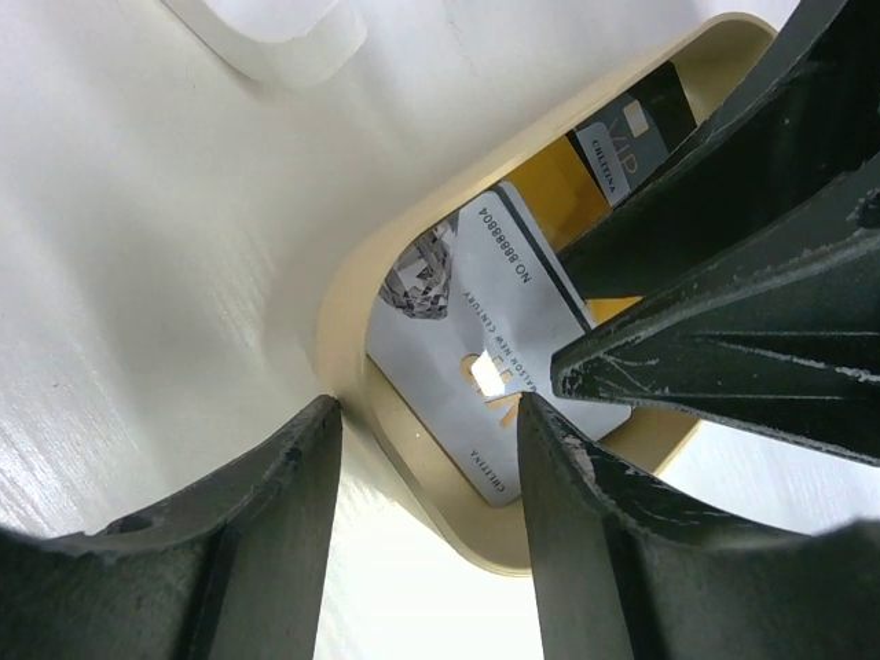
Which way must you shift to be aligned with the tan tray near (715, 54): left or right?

right

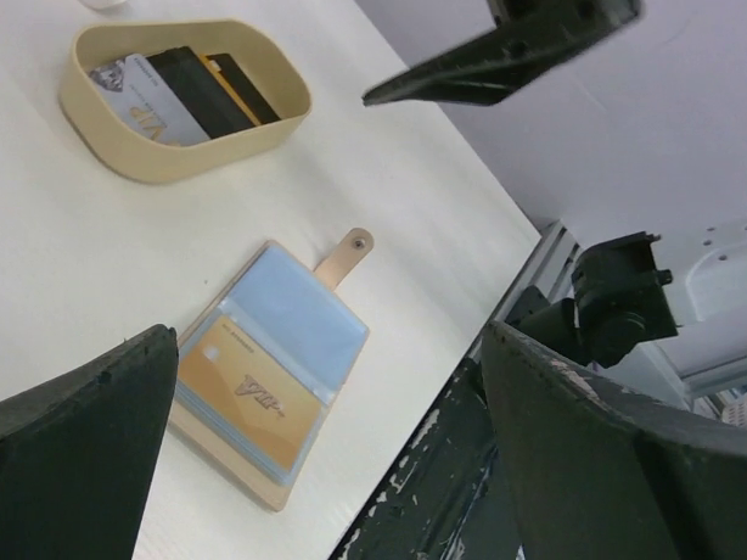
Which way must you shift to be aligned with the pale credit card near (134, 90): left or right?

left

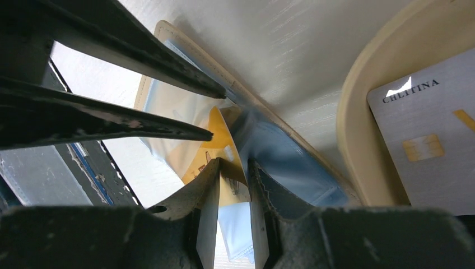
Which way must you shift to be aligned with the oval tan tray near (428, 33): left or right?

right

